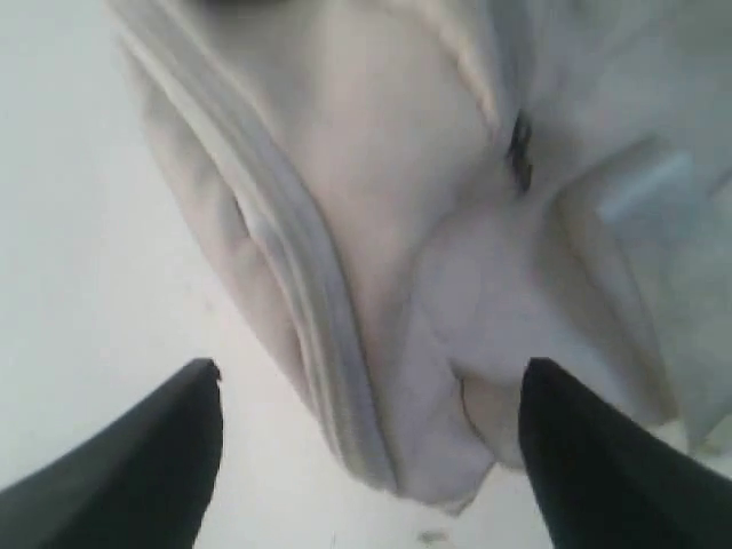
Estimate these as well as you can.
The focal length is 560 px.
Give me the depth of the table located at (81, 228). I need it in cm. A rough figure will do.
36
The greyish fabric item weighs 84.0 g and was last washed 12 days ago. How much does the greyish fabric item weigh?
84.0 g
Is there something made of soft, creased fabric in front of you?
Yes, a soft, creased piece of fabric is in front of you.
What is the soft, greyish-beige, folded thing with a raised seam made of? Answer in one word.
Fabric
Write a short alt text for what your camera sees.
A blurry close-up of a crumpled greyish-beige fabric item on a pale surface, with two dark gripper fingers at the bottom.
